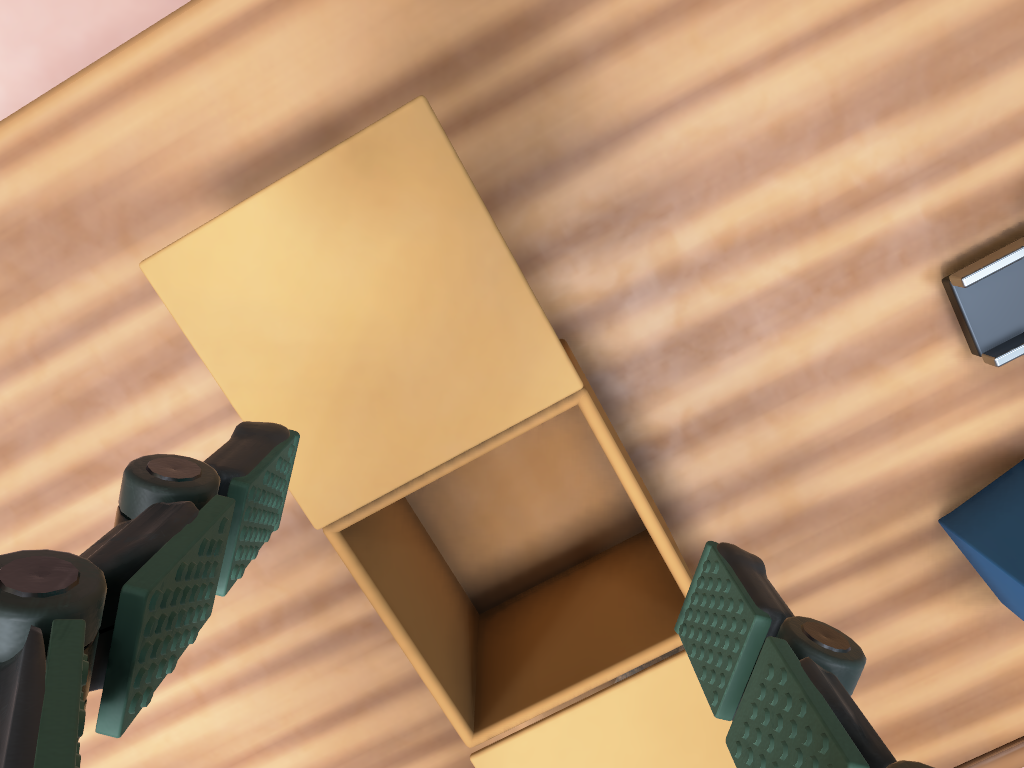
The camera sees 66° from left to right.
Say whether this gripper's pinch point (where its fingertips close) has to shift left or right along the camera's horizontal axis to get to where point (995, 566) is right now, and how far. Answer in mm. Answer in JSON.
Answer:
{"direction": "right", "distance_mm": 316}

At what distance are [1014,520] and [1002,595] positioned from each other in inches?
2.80

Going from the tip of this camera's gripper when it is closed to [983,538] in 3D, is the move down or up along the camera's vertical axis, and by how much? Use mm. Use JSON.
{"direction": "down", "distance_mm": 66}

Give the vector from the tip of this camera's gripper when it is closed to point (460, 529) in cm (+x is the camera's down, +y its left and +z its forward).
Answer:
(6.5, 3.3, 39.0)

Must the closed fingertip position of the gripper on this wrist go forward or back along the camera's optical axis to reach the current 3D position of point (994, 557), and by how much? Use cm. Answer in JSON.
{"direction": "forward", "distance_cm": 34.0}

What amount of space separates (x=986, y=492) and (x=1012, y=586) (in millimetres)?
80

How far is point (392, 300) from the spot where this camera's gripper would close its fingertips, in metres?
0.233

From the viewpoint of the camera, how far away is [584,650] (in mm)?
467

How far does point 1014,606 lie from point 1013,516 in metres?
0.072

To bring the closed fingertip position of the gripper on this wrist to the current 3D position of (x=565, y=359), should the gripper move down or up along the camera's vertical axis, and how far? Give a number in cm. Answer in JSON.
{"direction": "up", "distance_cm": 5.1}

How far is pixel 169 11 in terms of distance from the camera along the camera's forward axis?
119.5 cm

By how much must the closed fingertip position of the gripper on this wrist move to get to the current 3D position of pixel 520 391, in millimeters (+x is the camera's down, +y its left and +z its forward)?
(-35, -8, 225)

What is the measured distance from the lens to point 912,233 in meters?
0.520

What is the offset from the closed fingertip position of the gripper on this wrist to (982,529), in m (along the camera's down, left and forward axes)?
(0.061, -0.325, 0.366)

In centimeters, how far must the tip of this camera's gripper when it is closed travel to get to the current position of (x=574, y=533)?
40.1

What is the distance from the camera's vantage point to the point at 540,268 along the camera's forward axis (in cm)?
52.2

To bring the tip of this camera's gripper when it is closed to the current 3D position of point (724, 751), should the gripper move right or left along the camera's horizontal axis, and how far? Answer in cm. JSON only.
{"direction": "right", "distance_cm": 12.5}

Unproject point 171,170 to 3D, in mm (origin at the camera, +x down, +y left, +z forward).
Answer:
(-137, 219, 503)

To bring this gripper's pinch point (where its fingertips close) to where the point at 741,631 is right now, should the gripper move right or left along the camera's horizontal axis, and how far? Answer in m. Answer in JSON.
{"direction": "right", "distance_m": 0.049}

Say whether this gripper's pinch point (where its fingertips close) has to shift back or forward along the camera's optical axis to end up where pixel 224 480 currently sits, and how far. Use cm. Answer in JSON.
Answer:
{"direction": "back", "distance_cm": 2.4}
